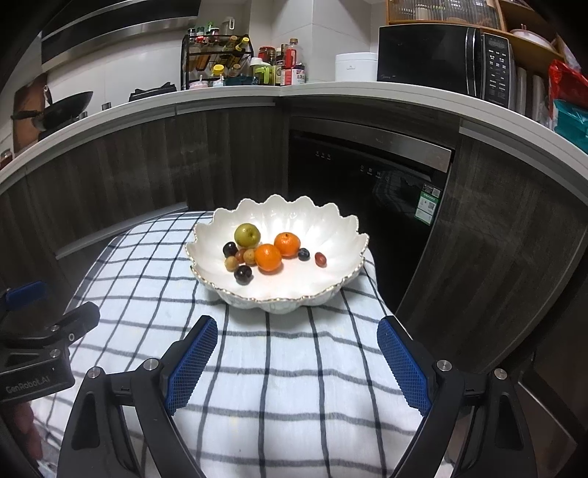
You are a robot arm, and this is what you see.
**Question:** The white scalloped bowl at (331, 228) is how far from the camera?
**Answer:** 42.1 cm or so.

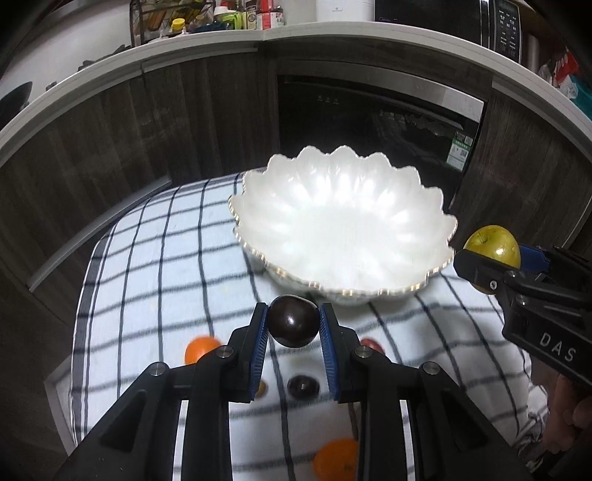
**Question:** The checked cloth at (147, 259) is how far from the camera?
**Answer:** 28.6 cm or so.

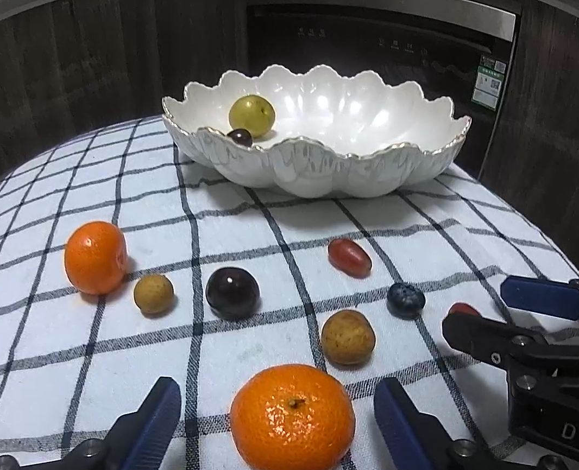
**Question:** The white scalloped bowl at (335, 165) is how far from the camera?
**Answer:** 20.6 cm or so.

